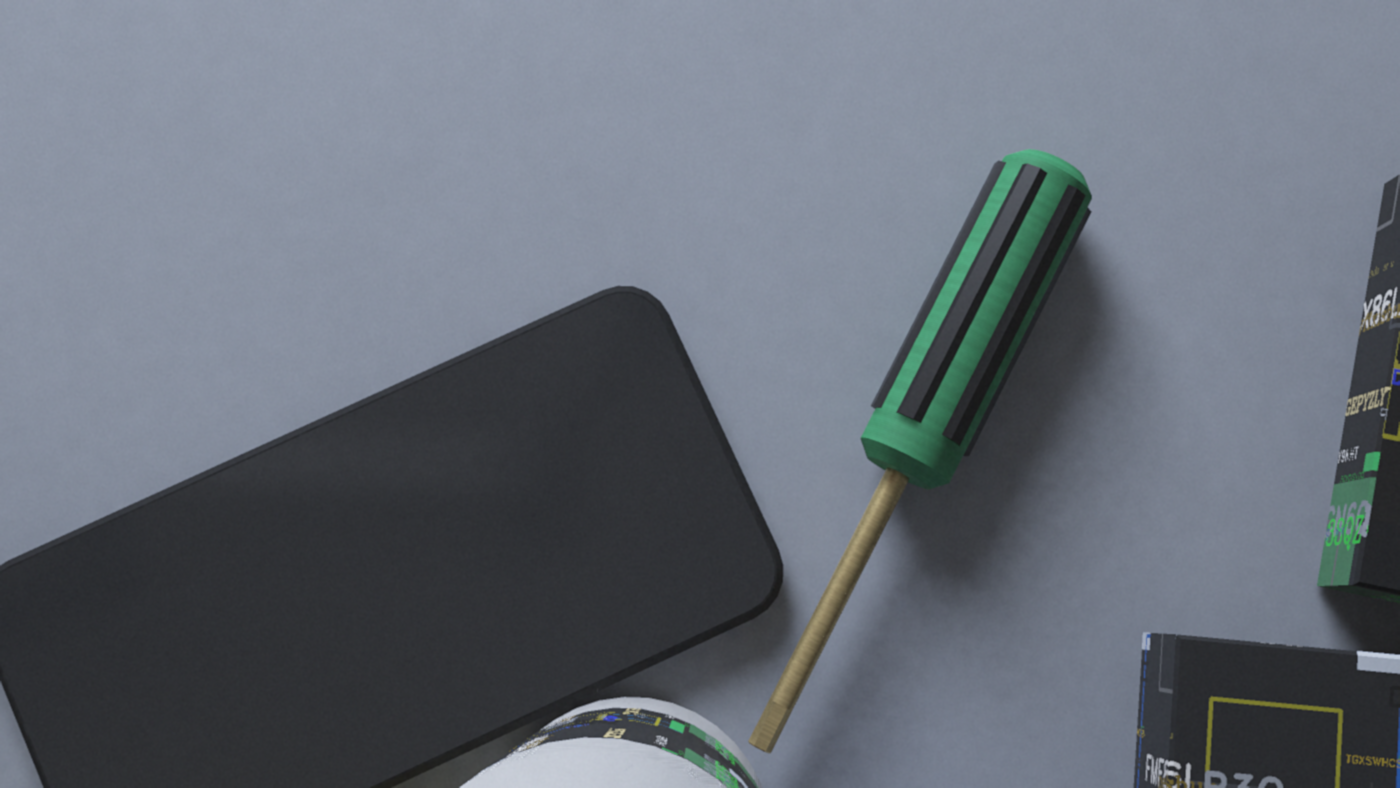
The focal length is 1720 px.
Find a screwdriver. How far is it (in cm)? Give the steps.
Location: (951, 368)
Opposite edges: (757, 747), (1059, 158)
Size in pixels = √((1059 - 757)² + (747 - 158)²) = 662 px
True size ≈ 13.7 cm
Distance = focal length · true size / size in pixels = 1720 · 13.7 / 662 = 35.6 cm
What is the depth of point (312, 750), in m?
0.36
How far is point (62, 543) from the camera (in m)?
0.36
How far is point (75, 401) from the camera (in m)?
0.38
